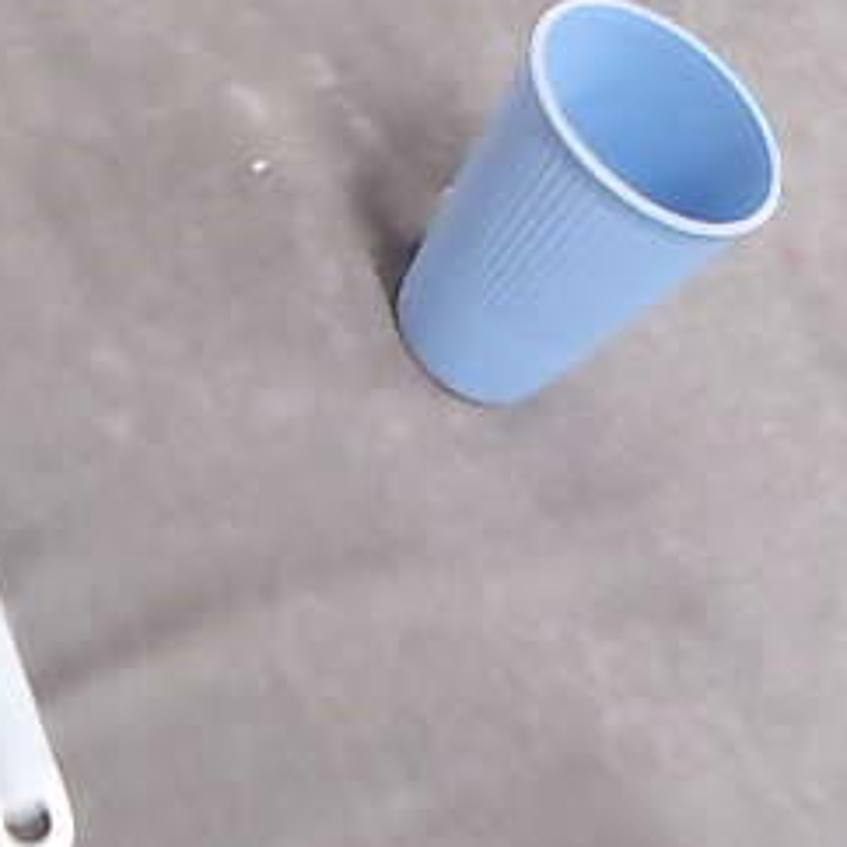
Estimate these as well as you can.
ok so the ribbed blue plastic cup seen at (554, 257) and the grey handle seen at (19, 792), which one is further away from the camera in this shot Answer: The ribbed blue plastic cup.
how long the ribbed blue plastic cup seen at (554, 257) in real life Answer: About 12.0 centimeters.
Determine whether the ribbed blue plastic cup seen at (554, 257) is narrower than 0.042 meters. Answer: No.
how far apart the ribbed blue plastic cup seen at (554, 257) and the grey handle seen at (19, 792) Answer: About 19.6 centimeters.
